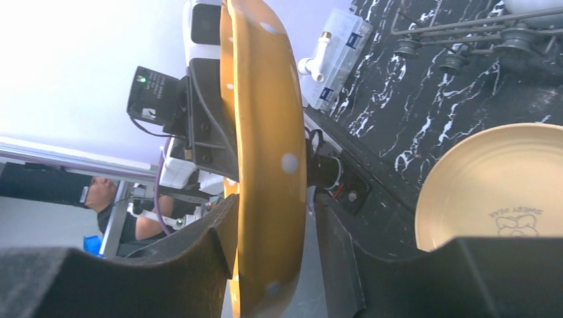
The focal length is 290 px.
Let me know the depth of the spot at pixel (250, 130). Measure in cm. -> Somewhere near 9.7 cm.
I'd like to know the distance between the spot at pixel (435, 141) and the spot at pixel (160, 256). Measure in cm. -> That's roughly 39.9 cm.
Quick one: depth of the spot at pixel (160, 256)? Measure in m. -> Somewhere near 0.069 m.
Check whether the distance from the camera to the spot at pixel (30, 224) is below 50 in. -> No
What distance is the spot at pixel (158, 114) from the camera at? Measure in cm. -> The camera is 32.4 cm from the spot at pixel (158, 114).
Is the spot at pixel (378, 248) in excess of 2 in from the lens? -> Yes
